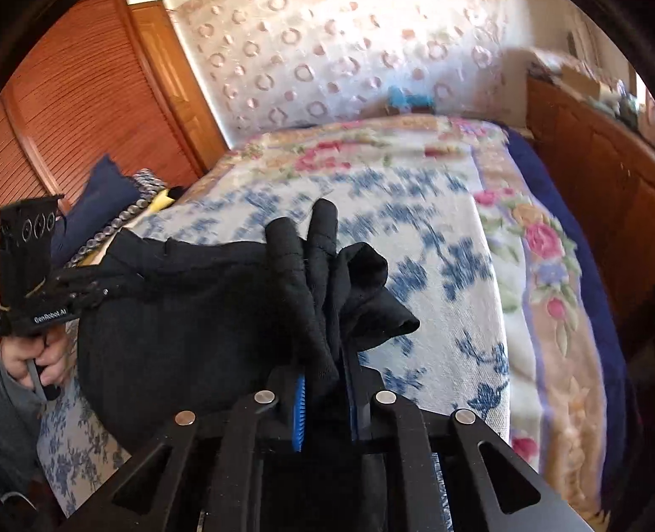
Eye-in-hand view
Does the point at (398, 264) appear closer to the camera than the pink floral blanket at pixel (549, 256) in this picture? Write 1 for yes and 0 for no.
1
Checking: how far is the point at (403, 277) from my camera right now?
26.2 centimetres or so.
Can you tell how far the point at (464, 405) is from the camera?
It's about 17.3 centimetres away.
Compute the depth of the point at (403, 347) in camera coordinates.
Roughly 21.3 centimetres.
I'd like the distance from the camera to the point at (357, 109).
Maybe 163.8 centimetres.
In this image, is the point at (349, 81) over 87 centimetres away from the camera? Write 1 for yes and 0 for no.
1
